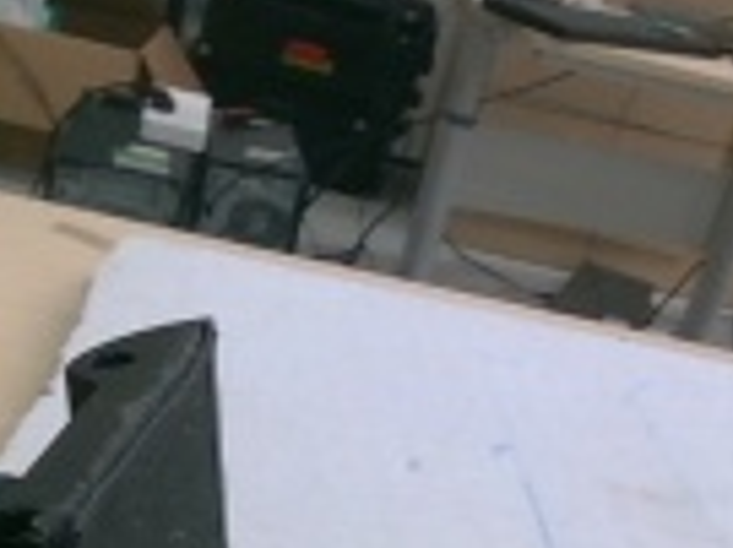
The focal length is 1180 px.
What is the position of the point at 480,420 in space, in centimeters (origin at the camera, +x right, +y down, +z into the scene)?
(3.5, 4.5, 35.4)

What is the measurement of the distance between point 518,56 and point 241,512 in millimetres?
2482

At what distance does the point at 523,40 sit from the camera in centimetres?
146.5

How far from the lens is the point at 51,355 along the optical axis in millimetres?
362

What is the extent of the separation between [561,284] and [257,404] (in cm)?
229.7

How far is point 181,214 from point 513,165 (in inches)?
26.23

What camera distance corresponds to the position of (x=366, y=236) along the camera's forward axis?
2632 millimetres

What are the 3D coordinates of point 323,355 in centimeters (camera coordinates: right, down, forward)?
(-1.3, 2.6, 37.3)

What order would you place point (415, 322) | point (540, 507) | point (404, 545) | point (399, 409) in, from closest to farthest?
1. point (404, 545)
2. point (540, 507)
3. point (399, 409)
4. point (415, 322)

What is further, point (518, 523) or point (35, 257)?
point (35, 257)

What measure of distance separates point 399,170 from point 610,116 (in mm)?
545

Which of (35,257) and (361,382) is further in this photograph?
(35,257)

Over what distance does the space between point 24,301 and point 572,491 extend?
0.19 m

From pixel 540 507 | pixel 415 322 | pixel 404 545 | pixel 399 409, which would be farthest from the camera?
pixel 415 322

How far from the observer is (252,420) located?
1.051 ft

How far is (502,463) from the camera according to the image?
329mm

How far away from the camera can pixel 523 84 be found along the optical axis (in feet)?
8.82

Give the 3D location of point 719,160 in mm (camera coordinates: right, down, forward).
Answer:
(804, -258, 2644)

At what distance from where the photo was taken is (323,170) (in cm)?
291.4

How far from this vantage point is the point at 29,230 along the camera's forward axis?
0.45 meters

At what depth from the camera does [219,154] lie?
1.73 meters

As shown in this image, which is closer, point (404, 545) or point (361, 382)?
point (404, 545)

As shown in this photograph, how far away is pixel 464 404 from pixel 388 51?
2.49 m
